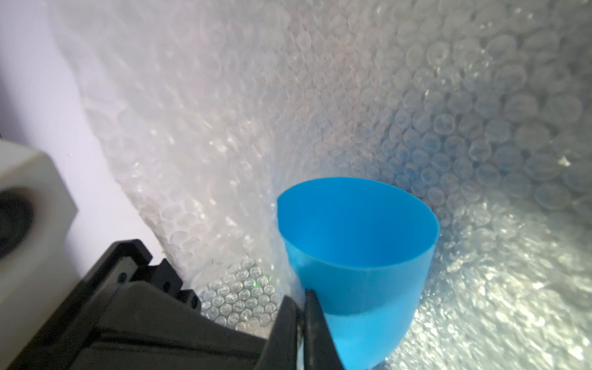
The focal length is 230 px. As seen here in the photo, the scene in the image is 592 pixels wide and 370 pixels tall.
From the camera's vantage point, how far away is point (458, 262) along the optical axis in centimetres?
12.1

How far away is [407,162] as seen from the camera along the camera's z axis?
133 millimetres

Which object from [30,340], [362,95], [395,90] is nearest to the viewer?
[30,340]

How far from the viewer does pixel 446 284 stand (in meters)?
0.129

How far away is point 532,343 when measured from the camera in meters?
0.101

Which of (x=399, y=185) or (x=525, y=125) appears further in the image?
(x=399, y=185)

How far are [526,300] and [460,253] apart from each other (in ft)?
0.091

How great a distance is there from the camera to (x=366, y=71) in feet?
0.473

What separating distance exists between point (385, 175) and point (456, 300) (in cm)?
7.5

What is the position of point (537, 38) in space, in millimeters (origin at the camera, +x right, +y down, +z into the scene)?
(87, -49, 79)

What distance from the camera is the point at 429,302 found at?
141 mm

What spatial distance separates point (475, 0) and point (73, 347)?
19.3 cm

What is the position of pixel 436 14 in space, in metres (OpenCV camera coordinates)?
(0.067, -0.075, 0.104)

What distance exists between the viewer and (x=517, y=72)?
0.086 m

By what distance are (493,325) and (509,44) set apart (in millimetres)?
119

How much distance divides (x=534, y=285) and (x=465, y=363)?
6.3 cm

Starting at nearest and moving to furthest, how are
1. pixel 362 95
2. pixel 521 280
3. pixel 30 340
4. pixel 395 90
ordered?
pixel 30 340, pixel 521 280, pixel 395 90, pixel 362 95

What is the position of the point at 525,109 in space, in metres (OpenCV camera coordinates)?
(0.089, -0.027, 0.086)

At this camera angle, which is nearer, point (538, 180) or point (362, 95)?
point (538, 180)

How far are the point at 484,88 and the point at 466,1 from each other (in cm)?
3.6

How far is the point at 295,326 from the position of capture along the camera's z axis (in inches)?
2.98

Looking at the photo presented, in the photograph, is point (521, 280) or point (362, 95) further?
point (362, 95)

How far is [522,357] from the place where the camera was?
105mm
